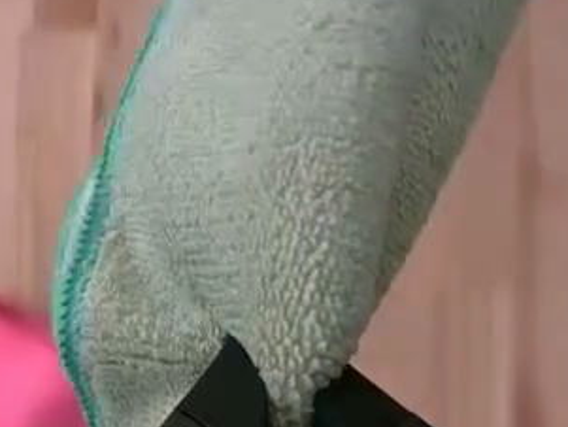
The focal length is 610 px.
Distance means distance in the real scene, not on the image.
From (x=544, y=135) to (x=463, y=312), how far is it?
0.310 ft

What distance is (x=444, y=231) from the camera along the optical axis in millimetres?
307

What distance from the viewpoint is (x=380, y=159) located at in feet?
0.320

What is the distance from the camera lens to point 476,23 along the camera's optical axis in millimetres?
117

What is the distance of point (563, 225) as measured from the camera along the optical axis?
30.5 cm

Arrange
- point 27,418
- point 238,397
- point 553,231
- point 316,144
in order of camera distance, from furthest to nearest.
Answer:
1. point 553,231
2. point 27,418
3. point 316,144
4. point 238,397

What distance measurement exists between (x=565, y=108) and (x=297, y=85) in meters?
0.249

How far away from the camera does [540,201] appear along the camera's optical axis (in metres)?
0.307

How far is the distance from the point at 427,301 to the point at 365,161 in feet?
0.727

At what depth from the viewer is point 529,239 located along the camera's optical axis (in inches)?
12.02

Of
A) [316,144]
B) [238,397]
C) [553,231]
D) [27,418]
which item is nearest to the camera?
[238,397]

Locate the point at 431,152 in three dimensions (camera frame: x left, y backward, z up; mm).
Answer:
(-25, -109, 10)

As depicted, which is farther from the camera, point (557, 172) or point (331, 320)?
point (557, 172)

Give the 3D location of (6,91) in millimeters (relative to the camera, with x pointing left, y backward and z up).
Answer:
(151, -324, 66)

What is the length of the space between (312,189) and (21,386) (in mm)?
243

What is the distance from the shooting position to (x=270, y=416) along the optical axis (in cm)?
7.7

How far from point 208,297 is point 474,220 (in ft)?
0.759

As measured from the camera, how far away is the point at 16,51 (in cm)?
32.6

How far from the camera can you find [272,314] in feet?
0.297

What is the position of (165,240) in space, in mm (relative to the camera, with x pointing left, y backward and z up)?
(22, -110, -5)

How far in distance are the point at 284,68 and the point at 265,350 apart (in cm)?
4.8

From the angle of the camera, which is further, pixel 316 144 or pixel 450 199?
pixel 450 199
